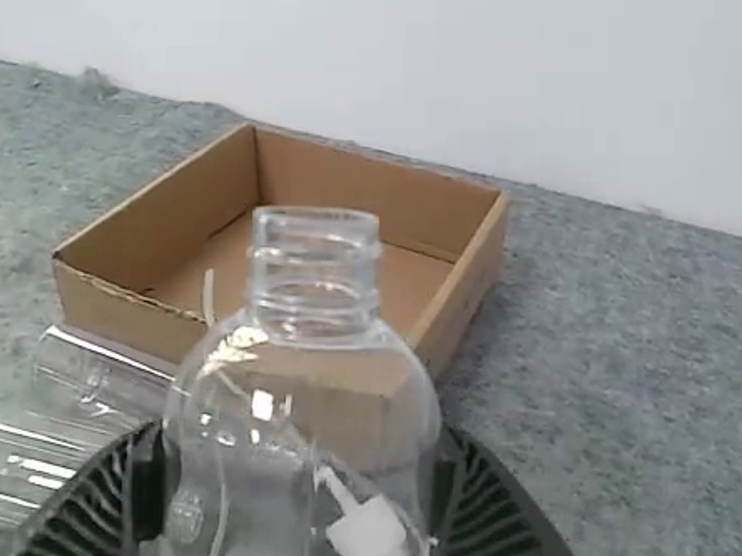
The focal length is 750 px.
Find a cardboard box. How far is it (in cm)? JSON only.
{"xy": [129, 271], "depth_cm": 35.9}
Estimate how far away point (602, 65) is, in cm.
42.1
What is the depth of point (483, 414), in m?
0.317
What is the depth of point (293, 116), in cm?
52.7
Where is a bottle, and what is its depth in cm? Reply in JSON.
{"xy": [301, 429], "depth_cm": 11.2}
